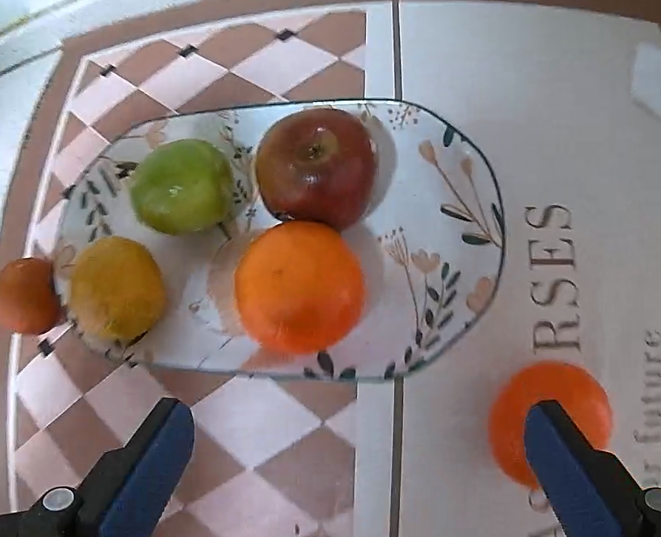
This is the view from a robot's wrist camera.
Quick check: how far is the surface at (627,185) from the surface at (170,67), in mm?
Somewhere around 346mm.

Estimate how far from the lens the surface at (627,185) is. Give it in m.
Close to 0.239m.

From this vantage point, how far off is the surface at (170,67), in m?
Approximately 0.329m.

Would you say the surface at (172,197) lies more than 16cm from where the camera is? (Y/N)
Y

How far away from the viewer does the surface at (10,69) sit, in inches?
The depth is 15.4in.

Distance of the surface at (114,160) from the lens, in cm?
The camera is 28.5cm from the surface at (114,160).

